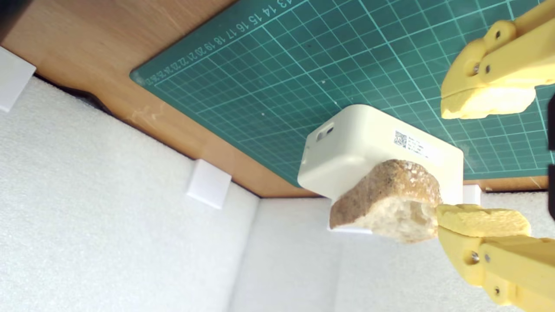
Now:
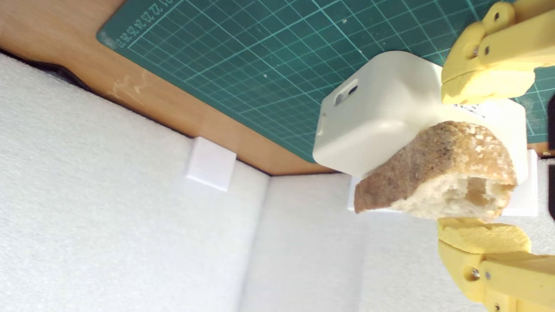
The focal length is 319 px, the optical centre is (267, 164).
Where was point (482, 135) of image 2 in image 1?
[416, 170]
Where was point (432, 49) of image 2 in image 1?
[387, 105]
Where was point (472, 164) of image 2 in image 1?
[407, 190]
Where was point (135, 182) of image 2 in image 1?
[142, 196]
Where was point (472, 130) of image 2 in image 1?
[409, 166]
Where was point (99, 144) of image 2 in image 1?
[114, 161]
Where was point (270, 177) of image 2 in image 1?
[260, 199]
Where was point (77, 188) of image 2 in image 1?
[93, 198]
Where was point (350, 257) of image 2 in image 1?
[328, 272]
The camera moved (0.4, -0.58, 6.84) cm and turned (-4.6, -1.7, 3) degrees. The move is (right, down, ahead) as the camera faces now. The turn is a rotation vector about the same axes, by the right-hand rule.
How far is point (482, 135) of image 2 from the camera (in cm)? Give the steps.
Same point in image 1: (416, 170)
Lens distortion: small
Corrected for the turn = (416, 170) rotated by (4.6, 1.7, -3) degrees = (428, 136)
Parallax in x = 428 - 482 = -54 px
Pixels from centre = 428 - 267 = 161 px
Depth = (focal length × move right - pixels from centre × move ahead) / parallax = (319 × 0.4 - 161 × 6.84) / (-54) = (127.6 - 1101.24) / (-54) = -973.64 / (-54) = 18.0 cm
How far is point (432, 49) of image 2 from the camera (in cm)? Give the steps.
Same point in image 1: (387, 105)
Lens distortion: small
Corrected for the turn = (387, 105) rotated by (4.6, 1.7, -3) degrees = (396, 70)
Parallax in x = 396 - 432 = -36 px
Pixels from centre = 396 - 267 = 129 px
Depth = (focal length × move right - pixels from centre × move ahead) / parallax = (319 × 0.4 - 129 × 6.84) / (-36) = (127.6 - 882.36) / (-36) = -754.76 / (-36) = 21.0 cm
